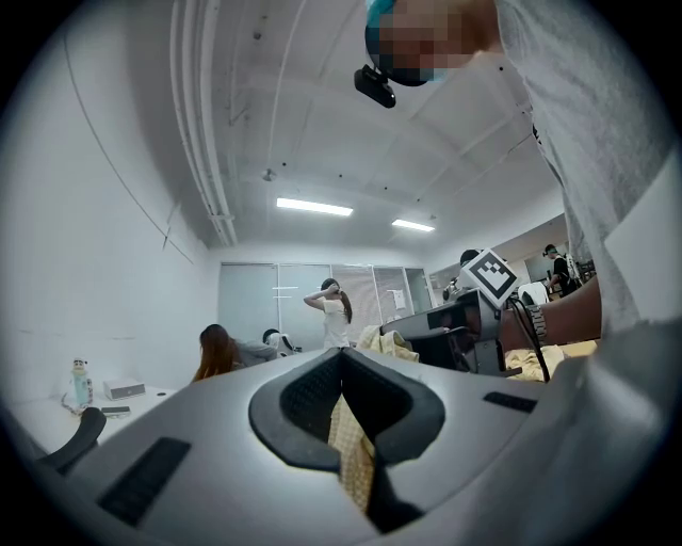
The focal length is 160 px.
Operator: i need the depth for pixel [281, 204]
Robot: around 86.7 inches
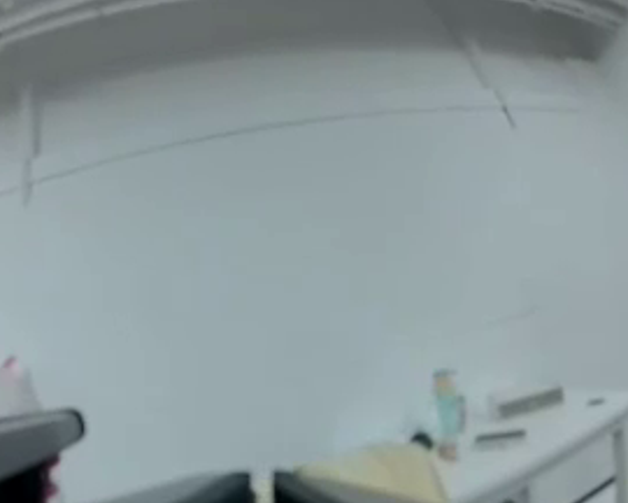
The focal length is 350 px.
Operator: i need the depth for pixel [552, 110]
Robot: around 79.8 inches
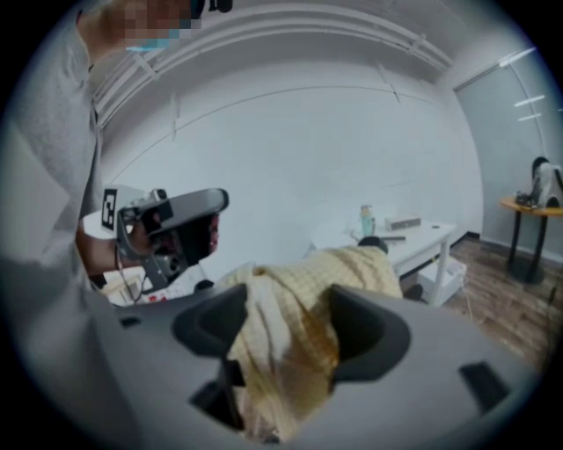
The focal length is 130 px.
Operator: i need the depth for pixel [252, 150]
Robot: around 40.3 inches
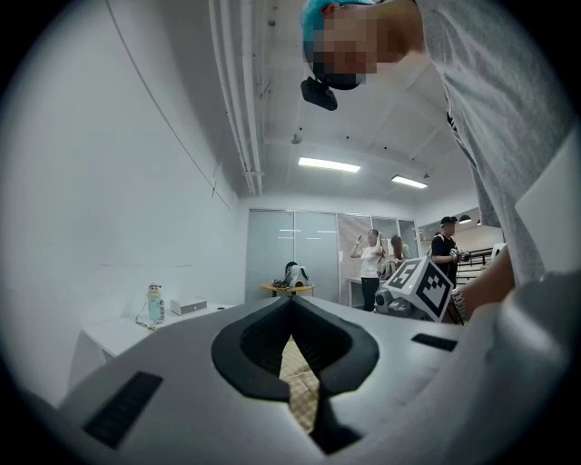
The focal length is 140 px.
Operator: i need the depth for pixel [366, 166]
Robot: around 126.5 inches
